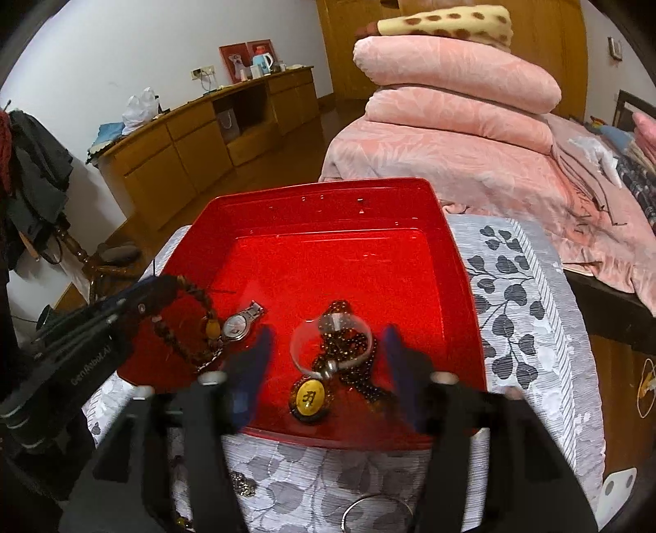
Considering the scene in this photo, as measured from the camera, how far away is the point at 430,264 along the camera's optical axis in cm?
24.1

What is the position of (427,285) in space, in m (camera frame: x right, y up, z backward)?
(0.093, -0.015, -0.226)

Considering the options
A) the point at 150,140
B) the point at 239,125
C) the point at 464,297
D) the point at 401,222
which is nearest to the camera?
the point at 464,297

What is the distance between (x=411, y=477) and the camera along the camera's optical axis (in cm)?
11.9

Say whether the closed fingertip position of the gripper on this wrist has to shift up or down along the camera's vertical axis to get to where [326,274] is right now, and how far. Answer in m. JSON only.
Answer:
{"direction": "up", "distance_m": 0.031}

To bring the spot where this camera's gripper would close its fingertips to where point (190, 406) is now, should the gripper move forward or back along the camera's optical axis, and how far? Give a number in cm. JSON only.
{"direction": "back", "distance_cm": 7.2}

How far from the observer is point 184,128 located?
3.884 feet

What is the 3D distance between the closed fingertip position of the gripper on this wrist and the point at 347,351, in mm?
60

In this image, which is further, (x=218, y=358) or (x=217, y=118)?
(x=217, y=118)

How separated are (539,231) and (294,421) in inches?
13.89

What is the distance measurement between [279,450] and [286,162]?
1.75 m

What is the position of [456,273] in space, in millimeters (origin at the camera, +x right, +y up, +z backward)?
(89, -3, -160)

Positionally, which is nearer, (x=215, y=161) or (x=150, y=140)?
(x=150, y=140)

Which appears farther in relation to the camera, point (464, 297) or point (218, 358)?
point (218, 358)

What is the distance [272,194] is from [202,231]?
0.290 feet

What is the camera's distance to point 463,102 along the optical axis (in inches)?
20.91

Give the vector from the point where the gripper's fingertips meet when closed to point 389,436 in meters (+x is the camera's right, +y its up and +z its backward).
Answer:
(0.040, -0.078, -0.012)

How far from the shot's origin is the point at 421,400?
0.208ft

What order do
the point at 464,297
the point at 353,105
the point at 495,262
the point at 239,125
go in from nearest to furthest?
the point at 464,297
the point at 495,262
the point at 239,125
the point at 353,105

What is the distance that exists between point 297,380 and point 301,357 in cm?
2.1

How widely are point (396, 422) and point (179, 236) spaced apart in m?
0.39

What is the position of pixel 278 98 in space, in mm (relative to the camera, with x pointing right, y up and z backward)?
(-439, 1473, -1781)

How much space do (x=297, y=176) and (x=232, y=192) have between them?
41.8cm

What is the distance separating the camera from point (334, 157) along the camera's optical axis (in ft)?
2.10

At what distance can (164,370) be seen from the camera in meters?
0.17

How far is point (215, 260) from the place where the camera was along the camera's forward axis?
0.906 ft

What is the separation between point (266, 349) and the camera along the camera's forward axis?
94mm
